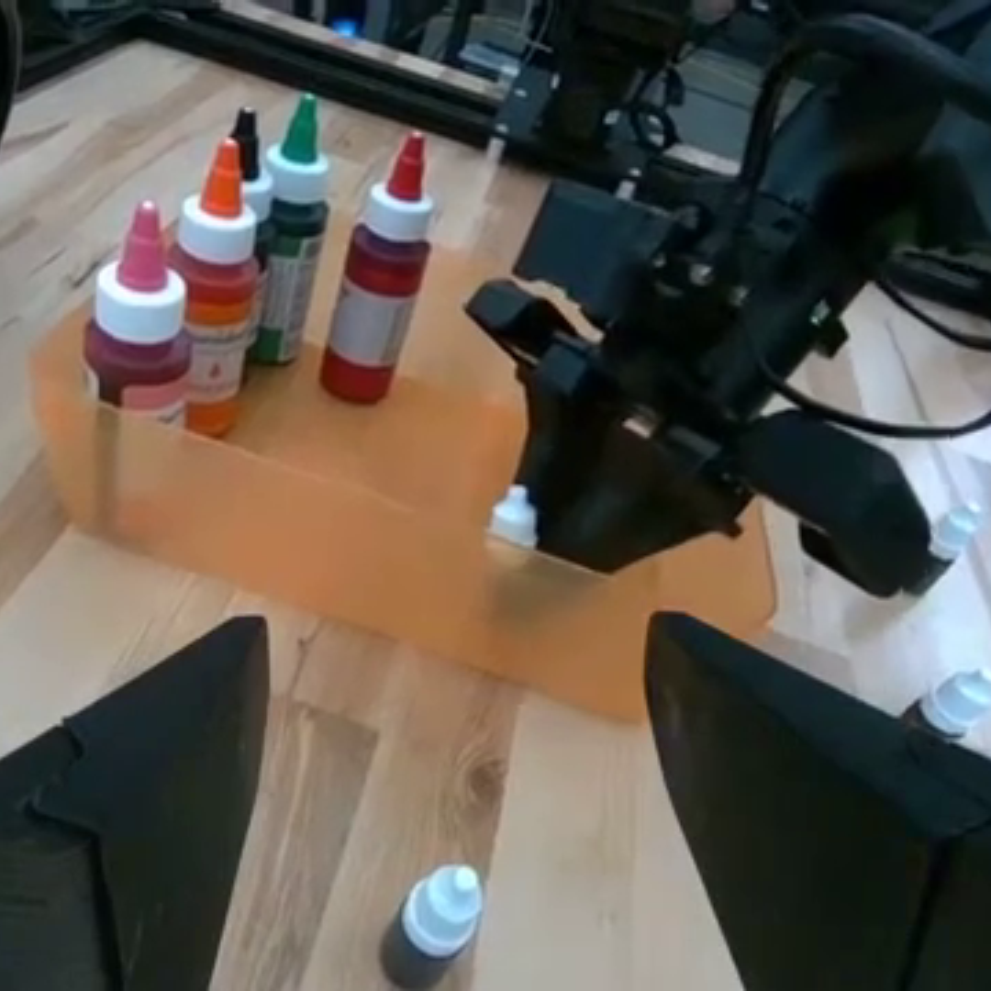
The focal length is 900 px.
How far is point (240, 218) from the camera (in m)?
0.317
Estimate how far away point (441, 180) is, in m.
0.651
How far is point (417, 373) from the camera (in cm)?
44.3
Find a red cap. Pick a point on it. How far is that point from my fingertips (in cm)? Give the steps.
Where the fingertips would meet: pixel (465, 660), depth ~ 11.0 cm
Red cap: pixel (141, 273), depth ~ 26.6 cm
Forward = object depth - fingertip depth = 26.6 - 11.0 = 15.6 cm
Right of the fingertips ~ -8.2 cm
Down from the fingertips ~ -8.8 cm
Distance = sqrt(forward**2 + right**2 + down**2) = sqrt(15.6**2 + (-8.2)**2 + (-8.8)**2) = 19.7 cm
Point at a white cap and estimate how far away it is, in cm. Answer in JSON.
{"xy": [441, 909], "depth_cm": 21.3}
